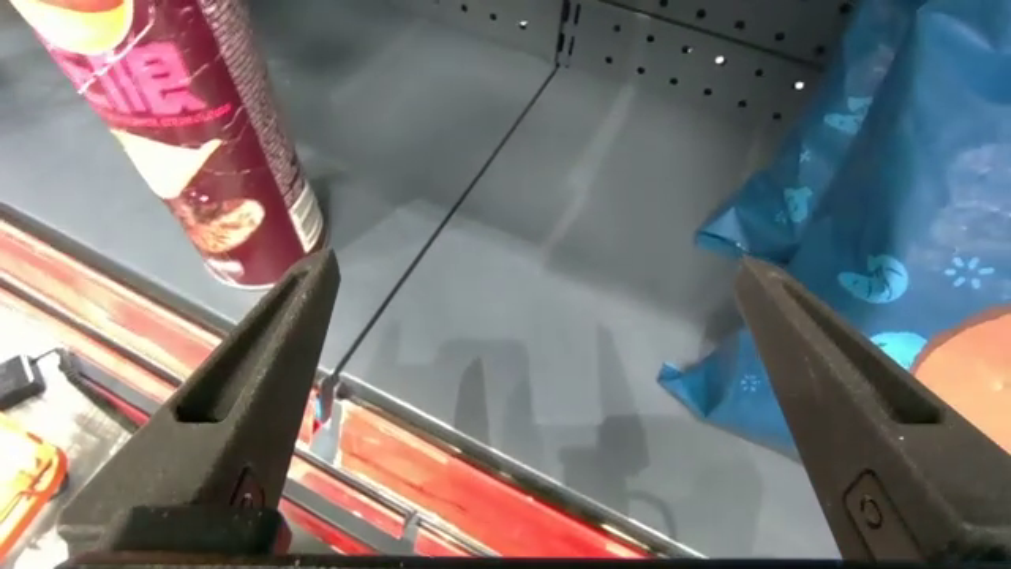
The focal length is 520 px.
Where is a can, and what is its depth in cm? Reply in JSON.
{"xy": [160, 60], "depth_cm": 16.7}
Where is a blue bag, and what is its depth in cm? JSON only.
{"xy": [904, 255], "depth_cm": 17.0}
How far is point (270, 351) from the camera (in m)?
0.089
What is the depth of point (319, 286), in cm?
11.2
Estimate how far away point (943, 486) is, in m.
0.066
